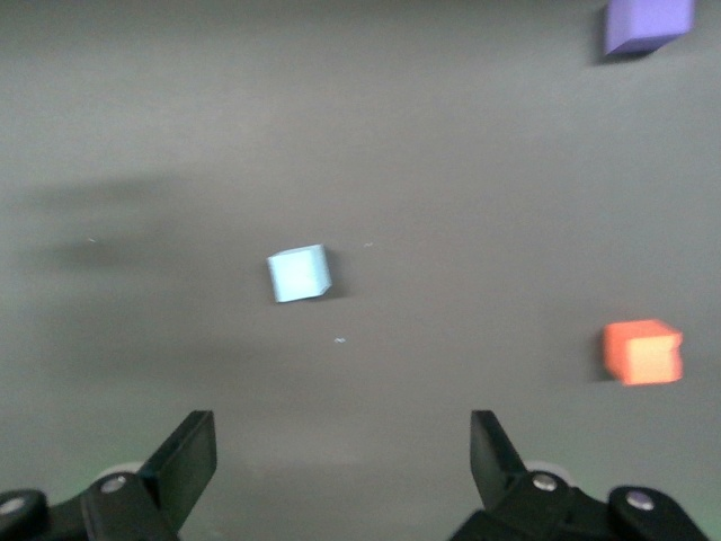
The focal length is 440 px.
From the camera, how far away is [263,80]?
0.592 meters

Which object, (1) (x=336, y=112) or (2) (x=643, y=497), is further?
(1) (x=336, y=112)

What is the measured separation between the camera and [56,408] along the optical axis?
2.394 ft

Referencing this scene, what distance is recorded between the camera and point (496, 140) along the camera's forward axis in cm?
57.7

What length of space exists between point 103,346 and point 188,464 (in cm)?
68.0

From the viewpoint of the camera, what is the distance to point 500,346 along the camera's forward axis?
2.071ft

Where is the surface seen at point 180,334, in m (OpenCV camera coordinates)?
(-0.286, 0.097, 0.680)

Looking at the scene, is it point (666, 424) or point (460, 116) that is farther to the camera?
point (666, 424)

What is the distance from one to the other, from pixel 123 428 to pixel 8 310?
26.7 cm

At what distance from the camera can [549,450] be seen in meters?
0.656

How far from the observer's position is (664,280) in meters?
0.590

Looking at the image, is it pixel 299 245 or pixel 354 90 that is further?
pixel 299 245

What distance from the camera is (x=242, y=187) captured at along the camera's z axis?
62.5 centimetres

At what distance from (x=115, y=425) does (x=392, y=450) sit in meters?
0.464

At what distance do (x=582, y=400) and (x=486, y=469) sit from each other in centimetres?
59.4

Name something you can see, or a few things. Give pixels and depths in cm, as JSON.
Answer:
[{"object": "purple block", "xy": [646, 23], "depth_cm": 48.3}, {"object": "orange block", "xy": [642, 352], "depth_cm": 55.4}, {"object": "blue block", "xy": [300, 273], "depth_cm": 58.2}]

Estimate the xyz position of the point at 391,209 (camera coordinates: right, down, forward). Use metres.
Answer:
(0.039, -0.088, 0.609)

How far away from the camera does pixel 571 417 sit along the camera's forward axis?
64.2 centimetres
